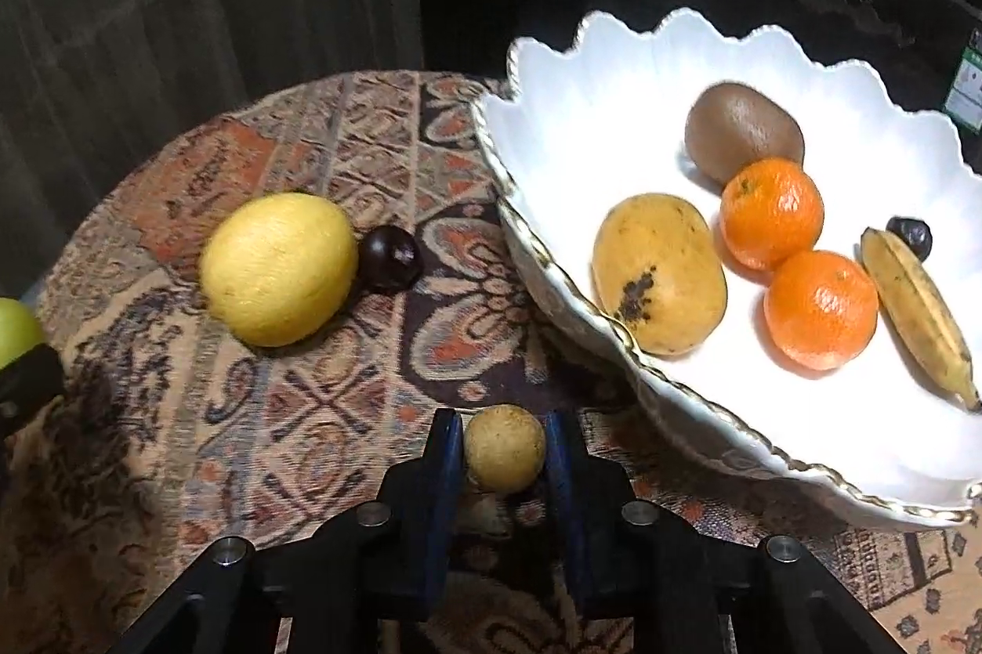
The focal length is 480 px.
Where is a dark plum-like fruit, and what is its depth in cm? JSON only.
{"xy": [388, 266], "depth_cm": 18.3}
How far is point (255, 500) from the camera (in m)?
0.135
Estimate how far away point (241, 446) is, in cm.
14.7
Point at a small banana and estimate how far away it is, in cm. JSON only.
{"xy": [915, 316], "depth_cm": 14.8}
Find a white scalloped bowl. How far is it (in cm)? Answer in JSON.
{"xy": [588, 131], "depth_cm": 21.7}
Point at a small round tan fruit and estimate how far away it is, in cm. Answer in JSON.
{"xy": [505, 442], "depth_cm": 11.5}
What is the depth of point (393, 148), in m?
0.262
